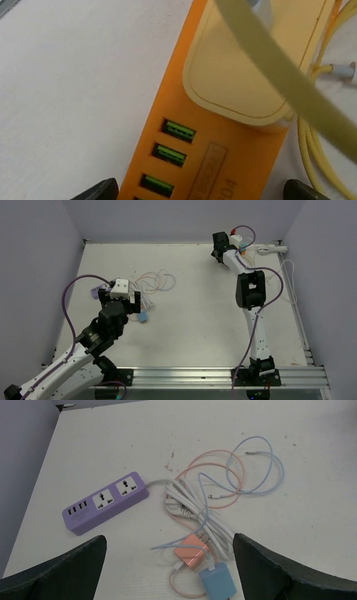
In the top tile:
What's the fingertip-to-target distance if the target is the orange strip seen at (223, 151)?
Around 3.1 centimeters, I'd say.
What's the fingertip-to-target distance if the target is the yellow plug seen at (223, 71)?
Around 7.5 centimeters, I'd say.
